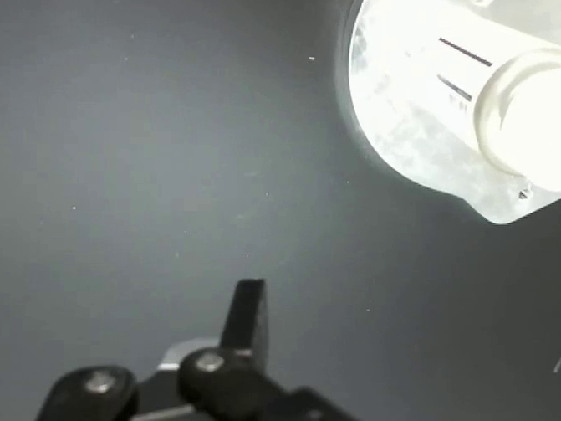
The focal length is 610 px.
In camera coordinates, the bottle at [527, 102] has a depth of 0.21 metres.
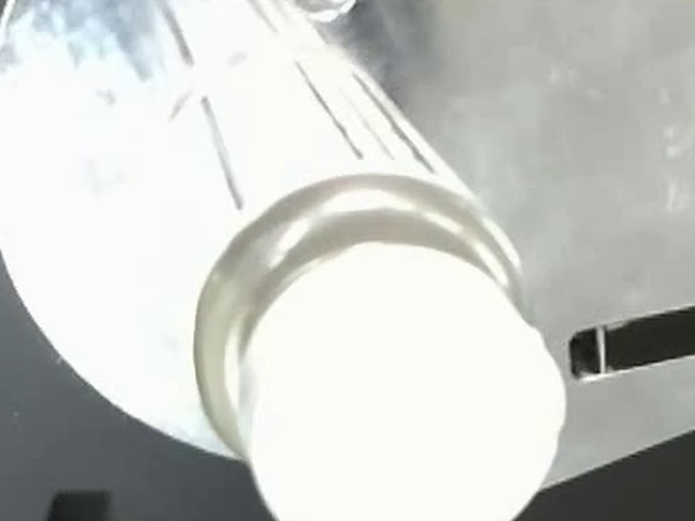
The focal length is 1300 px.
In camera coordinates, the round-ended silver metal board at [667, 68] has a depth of 0.27 metres.
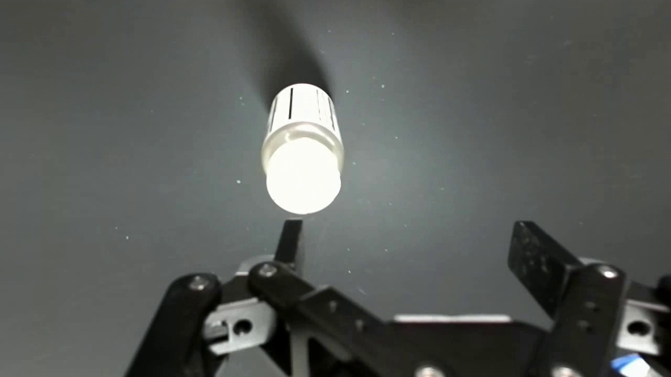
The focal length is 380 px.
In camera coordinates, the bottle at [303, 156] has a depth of 0.20 metres.
